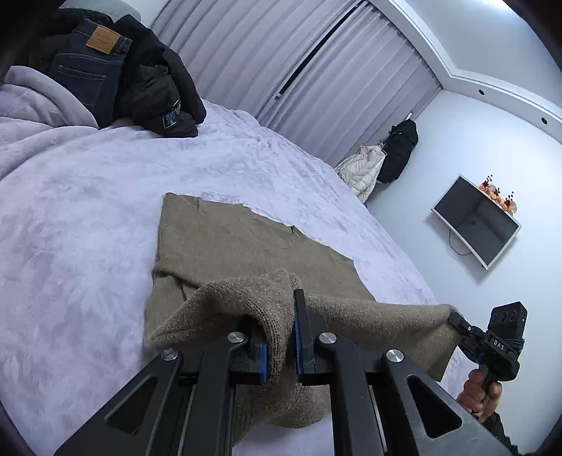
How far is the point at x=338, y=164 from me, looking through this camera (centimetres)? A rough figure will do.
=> 214 cm
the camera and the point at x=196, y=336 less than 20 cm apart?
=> Yes
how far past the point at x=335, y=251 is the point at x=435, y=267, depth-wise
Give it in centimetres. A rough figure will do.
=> 87 cm
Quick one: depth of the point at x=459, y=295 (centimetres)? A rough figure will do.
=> 114 cm
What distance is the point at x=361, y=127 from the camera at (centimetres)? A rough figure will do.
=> 188 cm
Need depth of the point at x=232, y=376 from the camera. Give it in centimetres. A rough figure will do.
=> 7 cm
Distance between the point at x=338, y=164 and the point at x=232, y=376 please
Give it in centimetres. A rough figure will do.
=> 232 cm
